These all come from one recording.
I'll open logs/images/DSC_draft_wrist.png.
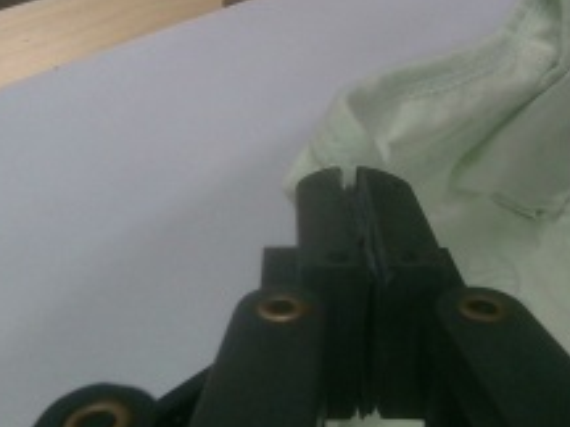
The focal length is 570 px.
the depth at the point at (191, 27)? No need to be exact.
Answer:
Roughly 32cm
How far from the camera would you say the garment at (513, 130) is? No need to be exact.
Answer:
Roughly 19cm
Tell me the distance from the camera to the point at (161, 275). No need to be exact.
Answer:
Roughly 21cm
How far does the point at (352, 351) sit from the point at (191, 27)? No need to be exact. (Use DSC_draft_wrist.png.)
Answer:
Roughly 28cm
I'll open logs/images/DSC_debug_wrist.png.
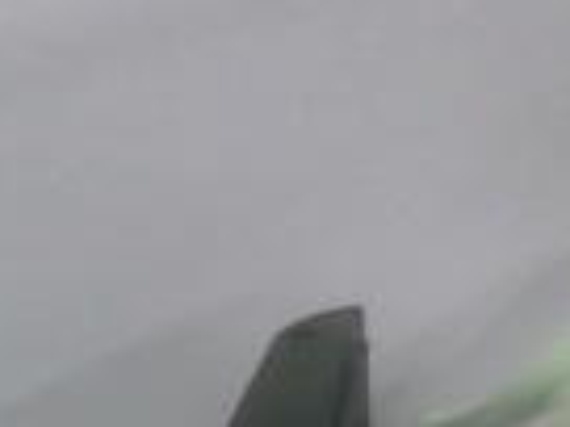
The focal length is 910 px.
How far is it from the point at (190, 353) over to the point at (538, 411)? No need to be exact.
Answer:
Roughly 5cm
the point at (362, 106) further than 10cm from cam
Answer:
Yep
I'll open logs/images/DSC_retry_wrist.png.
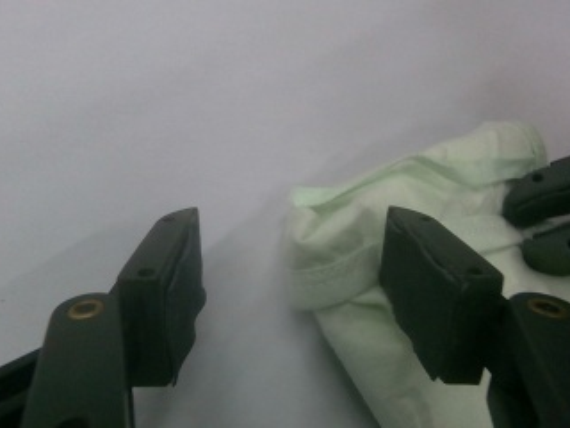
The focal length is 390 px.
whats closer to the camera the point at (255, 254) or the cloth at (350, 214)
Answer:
The cloth at (350, 214)
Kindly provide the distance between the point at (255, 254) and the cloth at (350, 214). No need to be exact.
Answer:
Roughly 4cm
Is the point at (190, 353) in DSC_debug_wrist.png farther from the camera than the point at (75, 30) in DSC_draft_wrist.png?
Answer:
Nope
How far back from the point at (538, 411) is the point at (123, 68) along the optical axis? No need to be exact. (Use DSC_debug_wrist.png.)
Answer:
Roughly 3cm
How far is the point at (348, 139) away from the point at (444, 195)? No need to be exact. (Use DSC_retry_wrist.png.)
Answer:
Roughly 5cm
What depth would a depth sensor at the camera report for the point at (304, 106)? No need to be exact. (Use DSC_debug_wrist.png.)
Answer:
Roughly 15cm
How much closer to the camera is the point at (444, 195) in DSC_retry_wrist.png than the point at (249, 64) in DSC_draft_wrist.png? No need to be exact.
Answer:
18cm
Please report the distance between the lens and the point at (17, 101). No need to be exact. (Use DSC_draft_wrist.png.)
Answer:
Roughly 27cm
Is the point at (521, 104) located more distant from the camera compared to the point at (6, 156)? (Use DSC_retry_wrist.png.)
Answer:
Yep
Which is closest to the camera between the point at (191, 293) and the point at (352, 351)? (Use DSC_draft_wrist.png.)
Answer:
The point at (352, 351)
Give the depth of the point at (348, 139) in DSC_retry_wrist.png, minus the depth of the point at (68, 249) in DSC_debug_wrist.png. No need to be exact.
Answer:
3cm
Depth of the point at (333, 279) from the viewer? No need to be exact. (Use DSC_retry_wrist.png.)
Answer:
Roughly 9cm
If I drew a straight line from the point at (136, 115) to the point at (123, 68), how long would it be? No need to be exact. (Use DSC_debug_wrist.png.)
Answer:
Roughly 1cm
